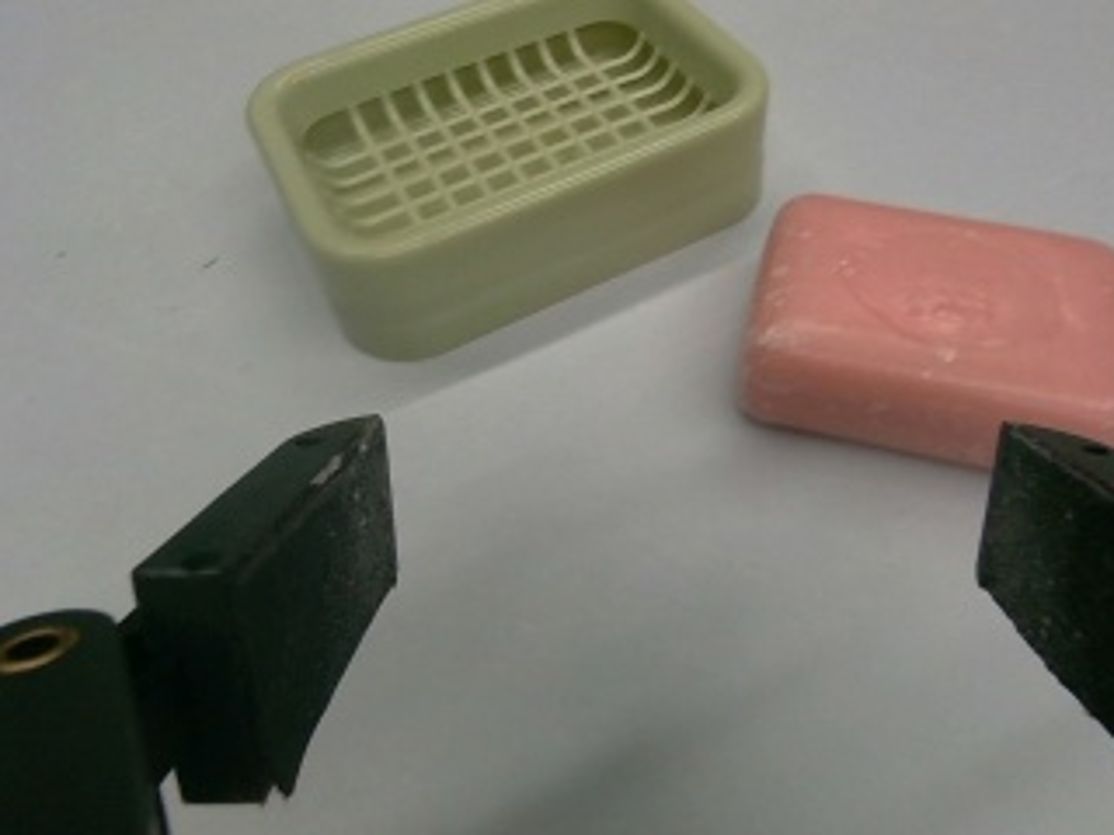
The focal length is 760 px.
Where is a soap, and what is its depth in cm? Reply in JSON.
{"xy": [938, 325], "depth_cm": 15.1}
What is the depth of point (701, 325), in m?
0.190
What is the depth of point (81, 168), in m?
0.229
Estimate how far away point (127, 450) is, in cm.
17.5
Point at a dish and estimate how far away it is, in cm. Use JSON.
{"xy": [510, 161], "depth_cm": 19.9}
